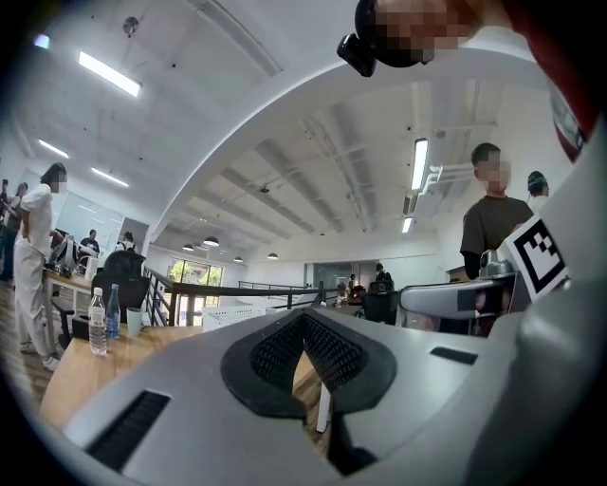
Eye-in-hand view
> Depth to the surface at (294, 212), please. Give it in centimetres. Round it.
about 539 cm
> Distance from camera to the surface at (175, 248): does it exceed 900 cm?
no
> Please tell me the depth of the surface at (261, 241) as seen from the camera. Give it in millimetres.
about 7457 mm
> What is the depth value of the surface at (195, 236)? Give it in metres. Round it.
about 6.30 m
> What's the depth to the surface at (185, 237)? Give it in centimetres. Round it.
about 596 cm
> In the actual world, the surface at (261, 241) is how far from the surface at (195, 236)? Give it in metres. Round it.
about 3.42 m
